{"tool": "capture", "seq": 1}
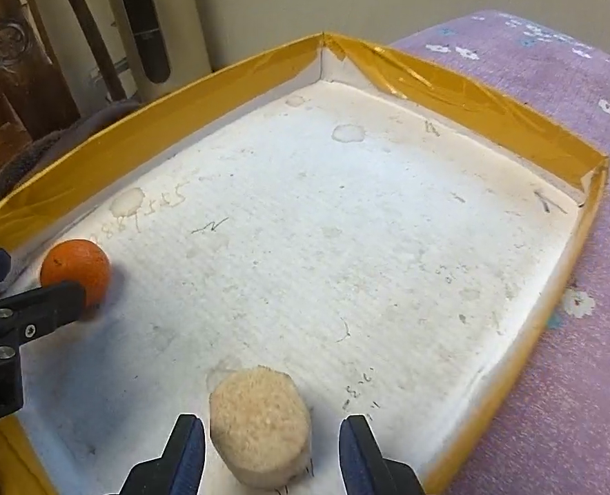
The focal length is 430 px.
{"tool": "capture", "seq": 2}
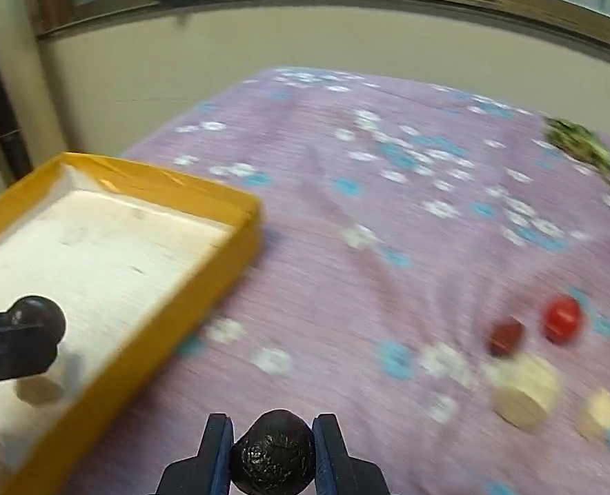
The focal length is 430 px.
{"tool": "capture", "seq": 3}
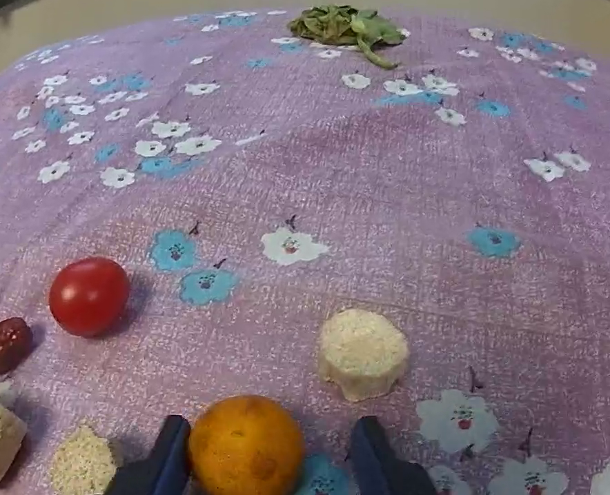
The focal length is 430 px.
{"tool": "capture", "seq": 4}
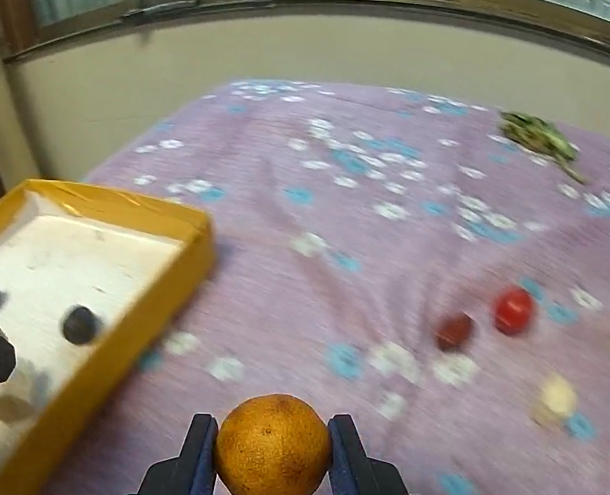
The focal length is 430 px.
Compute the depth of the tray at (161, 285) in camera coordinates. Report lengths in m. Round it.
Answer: It's roughly 0.25 metres from the lens.
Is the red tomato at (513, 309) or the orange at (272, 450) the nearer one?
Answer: The orange is in front.
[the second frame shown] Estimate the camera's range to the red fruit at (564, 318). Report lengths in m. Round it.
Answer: I'd estimate 0.22 metres.
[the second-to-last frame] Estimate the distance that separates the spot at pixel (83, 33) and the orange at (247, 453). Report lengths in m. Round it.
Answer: 1.42 metres or so.
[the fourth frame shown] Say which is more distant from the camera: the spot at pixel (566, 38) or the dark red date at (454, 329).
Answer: I think the spot at pixel (566, 38).
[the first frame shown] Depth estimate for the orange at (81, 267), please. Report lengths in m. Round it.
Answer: Somewhere near 0.17 metres.
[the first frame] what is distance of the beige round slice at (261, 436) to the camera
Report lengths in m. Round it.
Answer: The beige round slice at (261, 436) sits about 0.12 metres away.
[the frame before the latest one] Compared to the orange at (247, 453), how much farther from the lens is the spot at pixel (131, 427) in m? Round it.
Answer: The gap is 0.03 metres.
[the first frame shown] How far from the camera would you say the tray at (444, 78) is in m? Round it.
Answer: 0.27 metres.
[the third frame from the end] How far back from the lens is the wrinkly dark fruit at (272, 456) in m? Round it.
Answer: The camera is 0.10 metres from the wrinkly dark fruit at (272, 456).
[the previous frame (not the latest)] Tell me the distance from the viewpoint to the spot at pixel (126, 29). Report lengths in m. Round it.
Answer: Roughly 0.48 metres.
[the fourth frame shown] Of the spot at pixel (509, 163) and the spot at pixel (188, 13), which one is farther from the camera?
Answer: I'd go with the spot at pixel (188, 13).
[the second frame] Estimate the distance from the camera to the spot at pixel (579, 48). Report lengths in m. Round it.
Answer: Its depth is about 0.92 metres.
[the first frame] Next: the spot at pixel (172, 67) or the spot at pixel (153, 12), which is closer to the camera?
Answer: Closer: the spot at pixel (153, 12)
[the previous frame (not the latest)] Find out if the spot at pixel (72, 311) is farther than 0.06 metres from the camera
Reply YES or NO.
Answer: YES.
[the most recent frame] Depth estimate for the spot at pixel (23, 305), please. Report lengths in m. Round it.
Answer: The depth is 0.28 metres.
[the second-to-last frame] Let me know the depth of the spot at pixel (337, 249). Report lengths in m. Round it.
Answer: About 0.17 metres from the camera.
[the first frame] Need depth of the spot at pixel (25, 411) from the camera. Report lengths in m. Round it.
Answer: Estimated at 0.15 metres.
